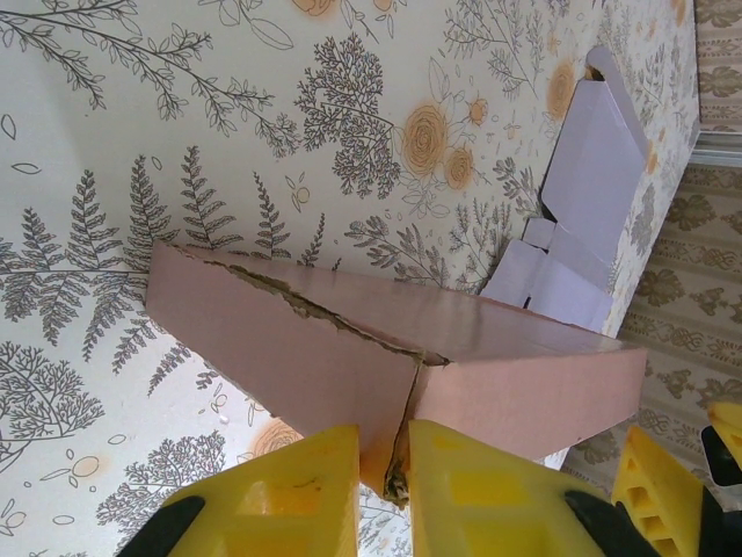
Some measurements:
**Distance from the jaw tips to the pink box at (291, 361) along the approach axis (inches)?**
0.9

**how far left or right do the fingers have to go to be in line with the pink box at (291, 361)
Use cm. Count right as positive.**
-2.3

